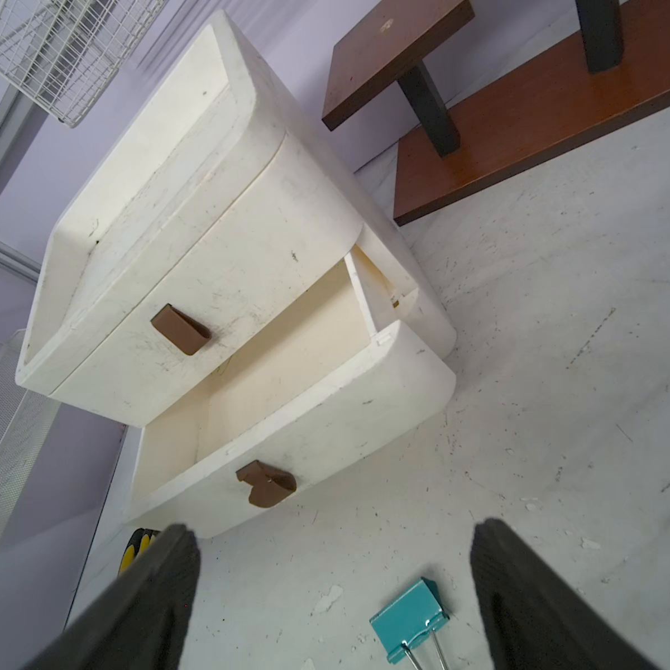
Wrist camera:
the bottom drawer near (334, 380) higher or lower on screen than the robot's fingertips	Higher.
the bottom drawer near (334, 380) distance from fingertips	12.9 centimeters.
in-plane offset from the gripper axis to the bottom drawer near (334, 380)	Right 0.1 centimeters, down 3.7 centimeters.
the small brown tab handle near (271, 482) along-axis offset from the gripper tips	11.8 centimeters.
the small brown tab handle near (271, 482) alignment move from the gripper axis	Left 4.1 centimeters, down 10.9 centimeters.
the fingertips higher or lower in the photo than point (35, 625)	Higher.
